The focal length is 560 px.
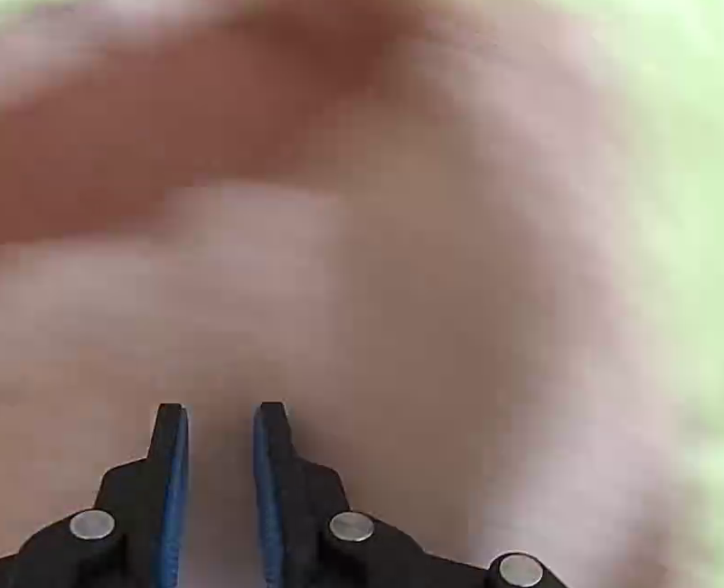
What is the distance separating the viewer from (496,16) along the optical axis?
158 mm

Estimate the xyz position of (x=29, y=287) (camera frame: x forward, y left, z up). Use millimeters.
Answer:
(151, 103, 2)

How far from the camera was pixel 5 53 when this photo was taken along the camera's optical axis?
18.4 cm

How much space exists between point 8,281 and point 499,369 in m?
0.15

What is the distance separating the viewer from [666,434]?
0.386 feet

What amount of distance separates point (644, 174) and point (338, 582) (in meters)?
0.12

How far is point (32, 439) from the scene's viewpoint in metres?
0.13

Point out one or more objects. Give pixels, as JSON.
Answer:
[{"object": "brown band", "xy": [42, 188]}, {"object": "beige sweater", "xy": [133, 332]}]

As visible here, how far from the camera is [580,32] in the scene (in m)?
0.15

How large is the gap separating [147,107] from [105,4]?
6.2 centimetres

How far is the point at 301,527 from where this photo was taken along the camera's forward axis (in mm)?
80

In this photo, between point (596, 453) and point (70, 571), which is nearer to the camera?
point (70, 571)

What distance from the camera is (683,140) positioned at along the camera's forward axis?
137 millimetres

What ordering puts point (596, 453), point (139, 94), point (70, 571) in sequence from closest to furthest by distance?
point (70, 571) → point (596, 453) → point (139, 94)

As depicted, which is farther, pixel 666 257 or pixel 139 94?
pixel 139 94

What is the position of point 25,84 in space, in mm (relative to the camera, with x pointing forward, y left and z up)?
(177, 127, 84)

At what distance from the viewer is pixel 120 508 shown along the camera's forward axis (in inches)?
3.08

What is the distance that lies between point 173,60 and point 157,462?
0.458ft
